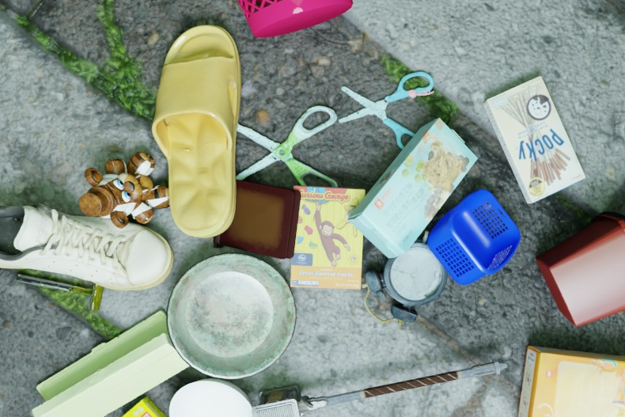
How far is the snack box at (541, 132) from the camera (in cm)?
96.5
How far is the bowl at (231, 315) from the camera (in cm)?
91.6
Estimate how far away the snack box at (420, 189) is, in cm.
90.8
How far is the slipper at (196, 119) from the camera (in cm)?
88.0
